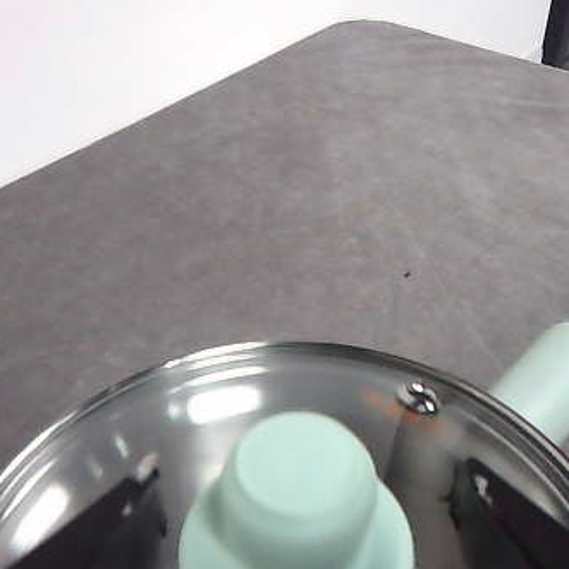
Only counting the approach direction, the lid at (294, 532) is forward of the fingertip plane by 19 millimetres.
Compared with the fingertips, the lid at (294, 532) sits off to the side by 4 millimetres left.
